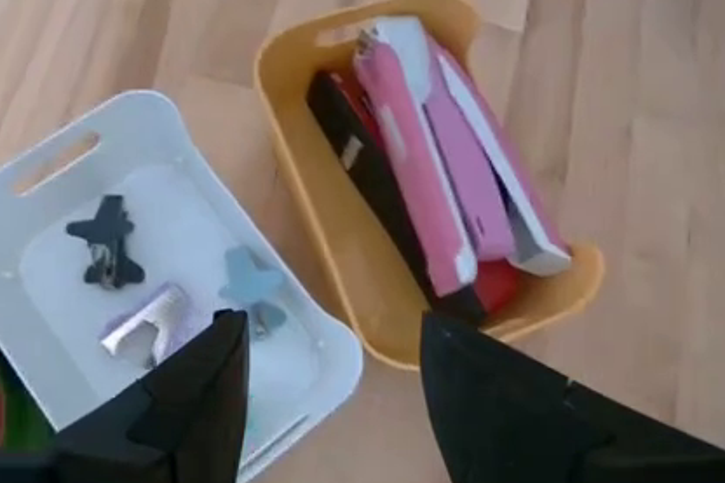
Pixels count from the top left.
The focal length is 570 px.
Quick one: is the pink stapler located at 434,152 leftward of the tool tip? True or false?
False

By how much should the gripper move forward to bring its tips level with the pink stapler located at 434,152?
Approx. 8.3 inches

